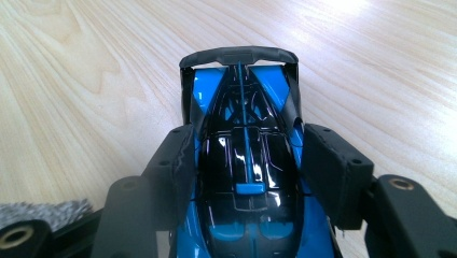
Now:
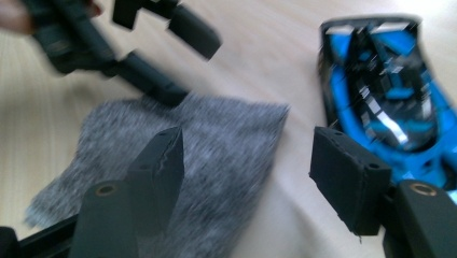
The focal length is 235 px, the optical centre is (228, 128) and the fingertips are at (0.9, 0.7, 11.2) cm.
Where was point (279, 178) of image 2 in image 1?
out of view
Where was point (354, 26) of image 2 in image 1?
[223, 64]
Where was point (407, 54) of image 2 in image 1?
[281, 105]
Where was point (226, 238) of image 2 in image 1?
out of view
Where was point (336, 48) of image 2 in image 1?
[197, 99]
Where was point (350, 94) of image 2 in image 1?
[198, 180]
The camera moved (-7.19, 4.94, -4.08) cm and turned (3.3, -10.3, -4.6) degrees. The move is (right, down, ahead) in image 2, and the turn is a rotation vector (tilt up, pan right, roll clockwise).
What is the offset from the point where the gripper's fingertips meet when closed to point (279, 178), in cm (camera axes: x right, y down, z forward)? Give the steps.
Same point in image 1: out of view, so can't triangulate
Depth ≈ 14.5 cm
Right of the camera = (x - centre x) × depth / focal length = (279 - 228) × 14.5 / 235 = 3.1 cm
Down from the camera = (y - centre y) × depth / focal length = (178 - 128) × 14.5 / 235 = 3.1 cm
Offset = (right, down, depth) - fingertips = (3.1, 3.1, 14.5) - (0.9, 0.7, 11.2) = (2.2, 2.4, 3.3) cm
Would the fingertips close on that exact spot? no
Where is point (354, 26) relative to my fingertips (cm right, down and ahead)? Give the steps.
Same point in image 1: (223, 64)
Lens distortion: small
Corrected for the turn = (223, 64) rotated by (-3.3, 10.3, 4.6) degrees = (270, 79)
Parallax in x = 270 - 354 = -84 px
Pixels from centre = 270 - 228 = 42 px
Depth = (focal length × move right - pixels from centre × move ahead) / parallax = (235 × (-7.19) - 42 × (-4.08)) / (-84) = (-1689.65 - (-171.36)) / (-84) = -1518.29 / (-84) = 18.1 cm
Right of the camera ≈ 9.8 cm
Down from the camera ≈ -8.0 cm
Offset = (right, down, depth) - fingertips = (9.8, -8.0, 18.1) - (0.9, 0.7, 11.2) = (8.9, -8.7, 6.9) cm
Would the fingertips close on that exact spot? no
